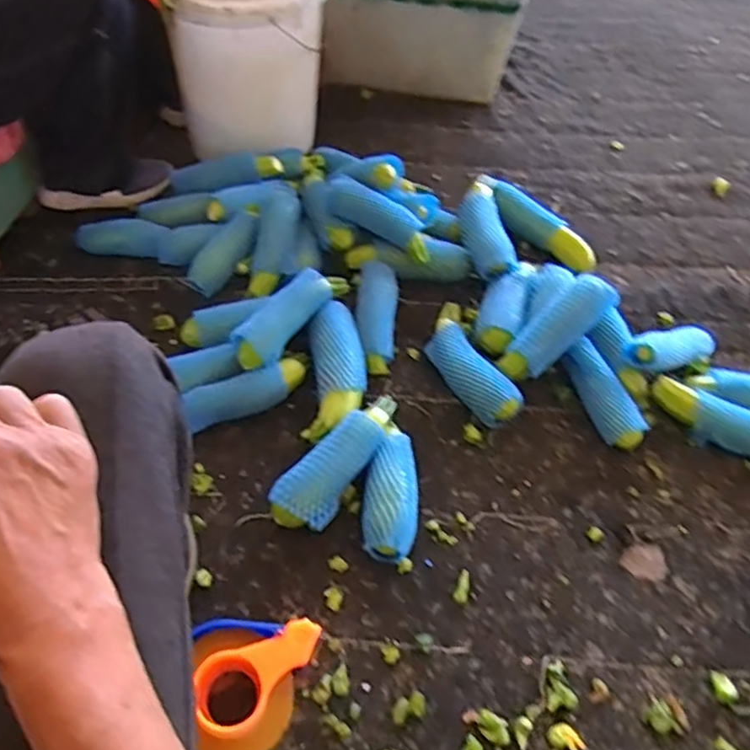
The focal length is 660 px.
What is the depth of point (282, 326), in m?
1.05
